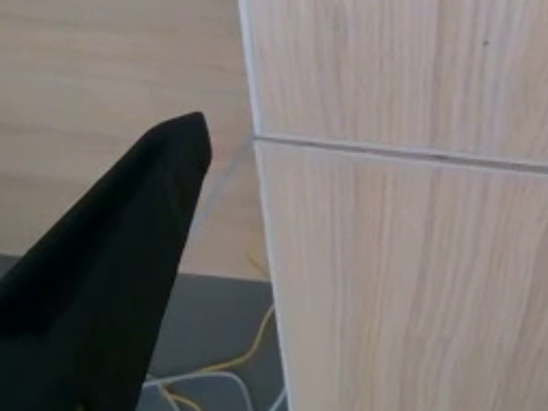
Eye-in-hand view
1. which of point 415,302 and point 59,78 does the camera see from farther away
Point 59,78, I'd say.
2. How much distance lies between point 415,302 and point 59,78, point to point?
My estimate is 73.3 centimeters.
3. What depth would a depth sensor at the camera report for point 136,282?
Point 136,282 sits about 10.4 centimeters away.
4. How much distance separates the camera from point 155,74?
Maybe 98.3 centimeters.
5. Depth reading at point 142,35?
The depth is 94.0 centimeters.
